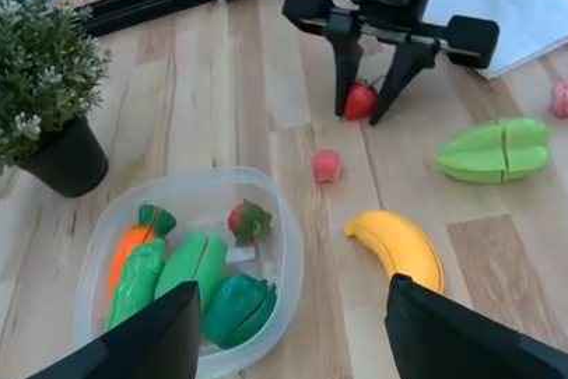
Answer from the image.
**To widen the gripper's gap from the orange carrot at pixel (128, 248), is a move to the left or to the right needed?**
right

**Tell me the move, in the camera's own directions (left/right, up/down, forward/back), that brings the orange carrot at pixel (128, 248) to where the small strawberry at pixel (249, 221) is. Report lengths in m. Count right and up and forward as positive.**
[+0.098, +0.021, -0.006]

